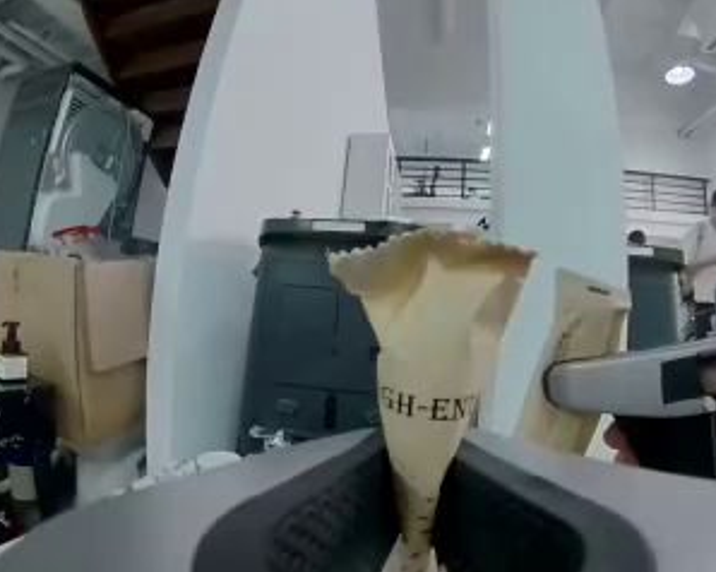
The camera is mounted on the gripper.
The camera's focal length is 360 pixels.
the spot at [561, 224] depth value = 509 millimeters
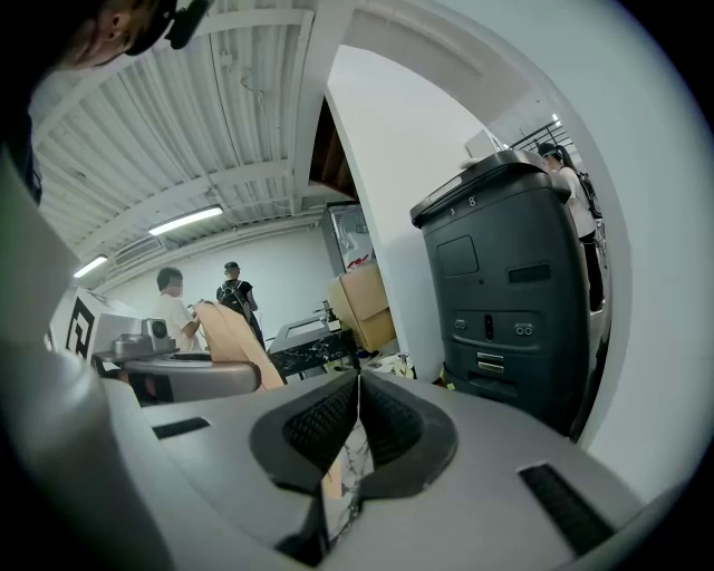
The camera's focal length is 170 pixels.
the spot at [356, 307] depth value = 874 millimeters
